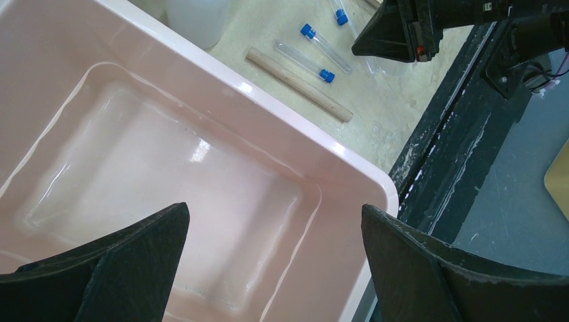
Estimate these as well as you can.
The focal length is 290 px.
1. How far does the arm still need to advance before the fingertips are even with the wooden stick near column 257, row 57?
approximately 23.4 centimetres
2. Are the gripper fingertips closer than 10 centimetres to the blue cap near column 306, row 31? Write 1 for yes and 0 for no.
0
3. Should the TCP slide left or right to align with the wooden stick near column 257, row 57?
left
